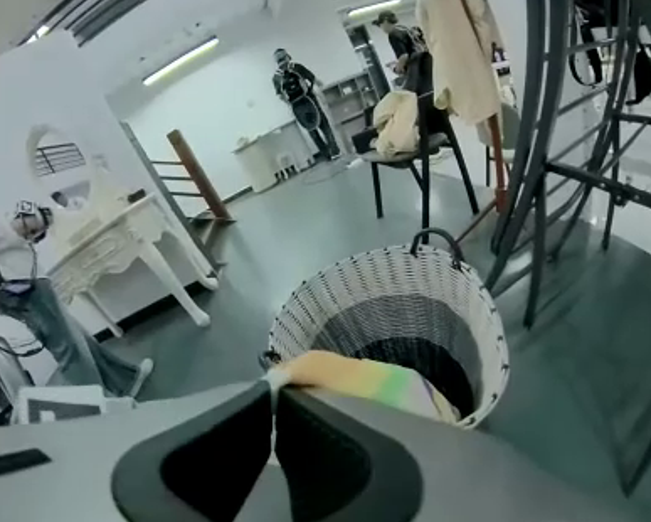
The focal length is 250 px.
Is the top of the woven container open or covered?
Its top is open, so you can see down inside it.

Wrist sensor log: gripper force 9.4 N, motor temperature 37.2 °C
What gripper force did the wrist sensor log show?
The log showed a gripper force of 9.4 N.

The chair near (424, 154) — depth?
Roughly 1.00 metres.

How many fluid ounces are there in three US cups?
Three US cups hold 24 US fluid ounces.

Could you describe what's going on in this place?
This is a bright room with white walls and a grey-green floor, seen at a tilt from behind a dark gripper. A woven basket with a colourful cloth at its rim sits in front, with chairs, a white dressing table and other furniture around it. A few people are standing farther back and off to the left, some of them wearing gear on their heads.

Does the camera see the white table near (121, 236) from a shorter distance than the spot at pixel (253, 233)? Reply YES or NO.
YES.

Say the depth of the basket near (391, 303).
Roughly 0.66 metres.

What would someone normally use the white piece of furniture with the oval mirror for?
Grooming and putting on makeup

